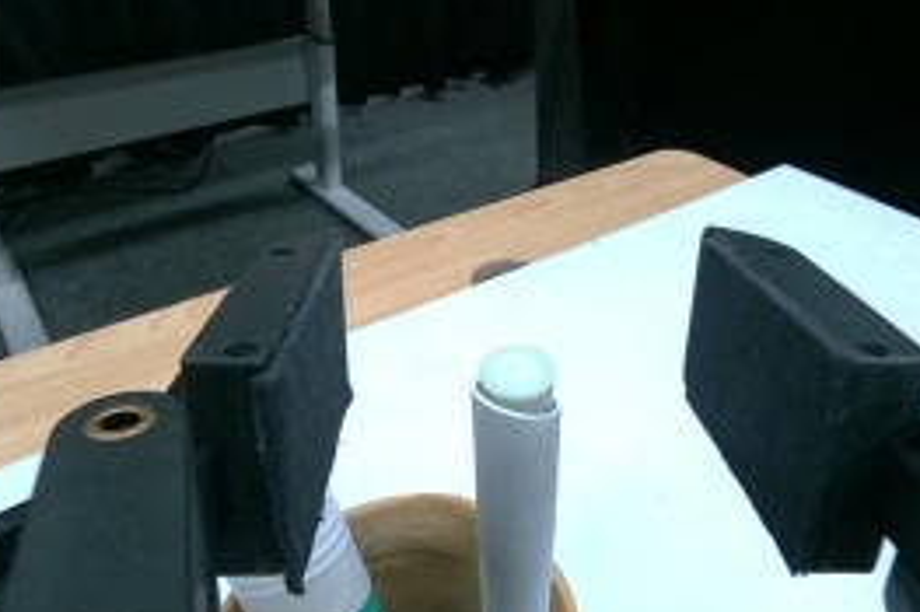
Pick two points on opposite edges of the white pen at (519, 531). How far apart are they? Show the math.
Real size: about 1.1 cm
Edges: (480, 531), (554, 531)
Size in the image = 554 - 480 = 74 px
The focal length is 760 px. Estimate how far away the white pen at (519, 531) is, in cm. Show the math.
Depth = focal length * real size / size in the image = 760 * 1.1 / 74 = 11.3 cm
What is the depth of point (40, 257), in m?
1.658
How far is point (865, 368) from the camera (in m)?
0.077
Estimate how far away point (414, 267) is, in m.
0.454
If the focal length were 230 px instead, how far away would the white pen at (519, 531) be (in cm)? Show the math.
Depth = focal length * real size / size in the image = 230 * 1.1 / 74 = 3.4 cm
